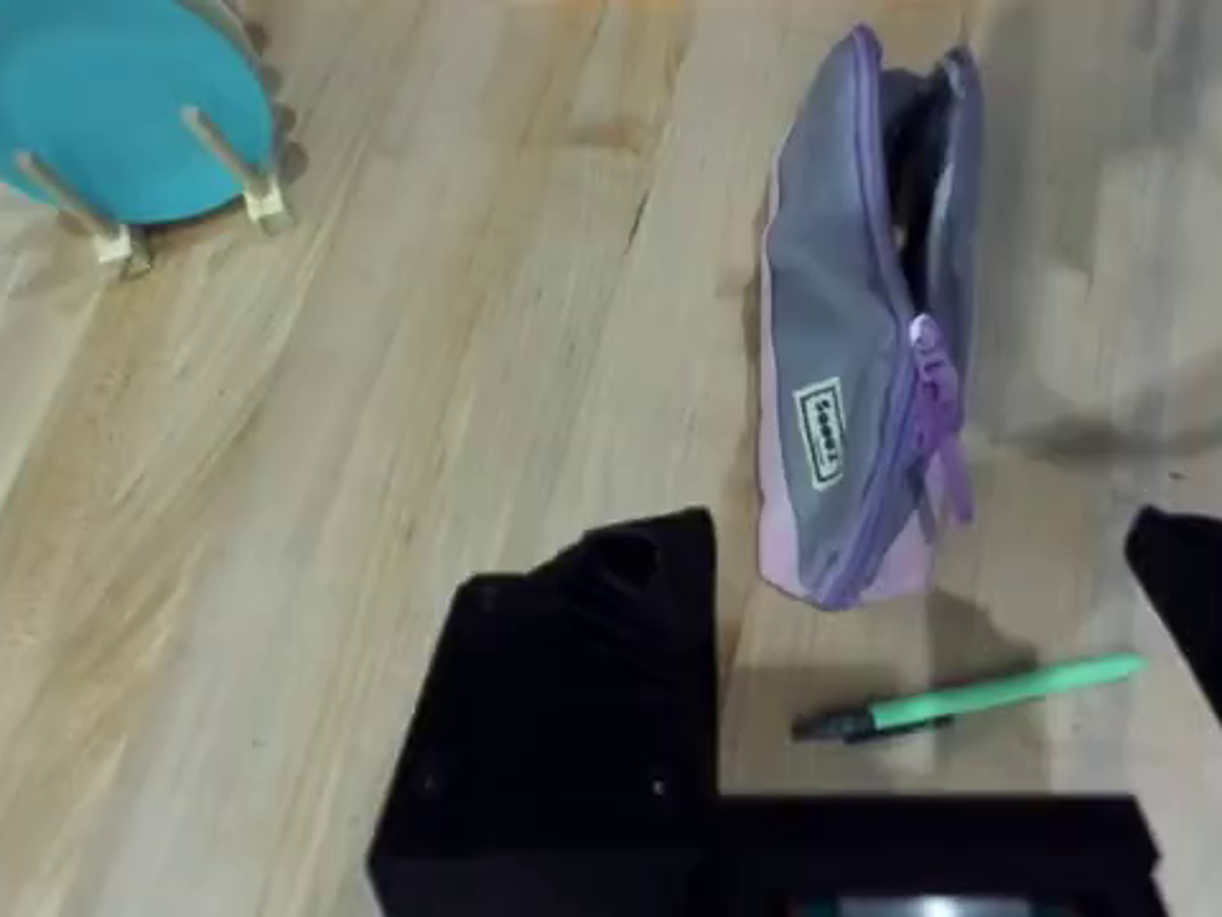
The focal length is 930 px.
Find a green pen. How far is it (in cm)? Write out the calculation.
Pixel: (887, 717)
Edges: (796, 737), (1142, 665)
Size in the image = √((1142 - 796)² + (737 - 665)²) = 353 px
Real size ≈ 14.3 cm
Depth = focal length · real size / size in the image = 930 · 14.3 / 353 = 37.7 cm
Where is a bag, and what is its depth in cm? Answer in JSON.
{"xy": [877, 174], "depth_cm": 32.9}
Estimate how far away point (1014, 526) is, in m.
0.396
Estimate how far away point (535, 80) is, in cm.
46.0
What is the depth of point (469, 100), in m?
0.457
